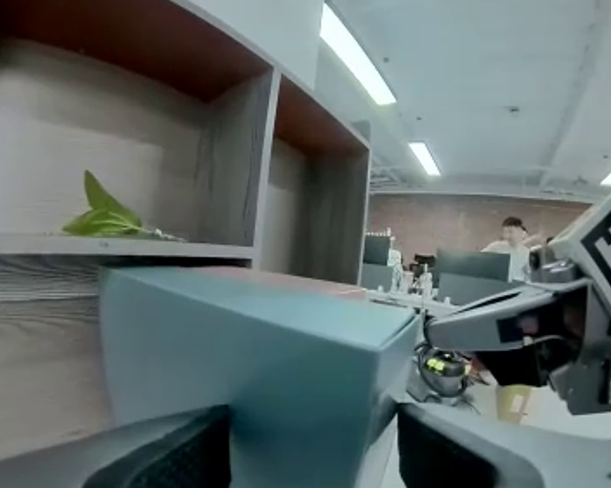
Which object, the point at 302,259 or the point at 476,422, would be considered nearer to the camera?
the point at 476,422

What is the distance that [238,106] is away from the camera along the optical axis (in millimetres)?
295

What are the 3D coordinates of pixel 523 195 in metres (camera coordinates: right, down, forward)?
(3.781, -0.956, 3.774)

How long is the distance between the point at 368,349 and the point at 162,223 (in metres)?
0.314

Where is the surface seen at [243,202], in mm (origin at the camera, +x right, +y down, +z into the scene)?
(-65, -45, 273)

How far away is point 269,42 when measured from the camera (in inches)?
17.14

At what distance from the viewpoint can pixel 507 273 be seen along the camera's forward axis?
170.0 cm

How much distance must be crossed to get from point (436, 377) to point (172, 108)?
2.028 metres

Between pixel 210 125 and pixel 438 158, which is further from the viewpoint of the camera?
pixel 438 158

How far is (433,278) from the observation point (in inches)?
82.84

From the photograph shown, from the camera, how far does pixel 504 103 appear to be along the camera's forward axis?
2232mm

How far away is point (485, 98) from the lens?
2260 millimetres

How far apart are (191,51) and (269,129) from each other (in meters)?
0.120

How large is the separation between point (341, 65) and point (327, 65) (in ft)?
0.439

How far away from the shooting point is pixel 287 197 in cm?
49.5

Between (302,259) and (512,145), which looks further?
(512,145)

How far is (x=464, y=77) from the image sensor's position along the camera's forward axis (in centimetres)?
207.8
